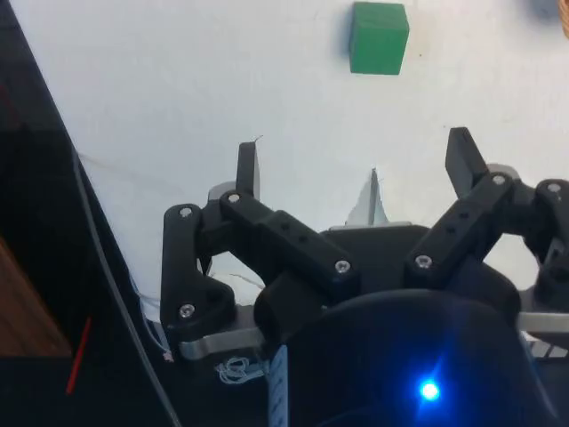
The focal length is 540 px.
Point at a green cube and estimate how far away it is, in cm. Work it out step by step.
Location: (380, 26)
Opposite edges: (352, 37), (407, 40)
Size in pixels = √((407 - 352)² + (40 - 37)²) = 55 px
Physical size ≈ 5.2 cm
Depth = focal length × physical size / size in pixels = 540 × 5.2 / 55 = 51.1 cm
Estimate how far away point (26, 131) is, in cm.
161.6
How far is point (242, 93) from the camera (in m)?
0.626
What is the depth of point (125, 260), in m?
0.860
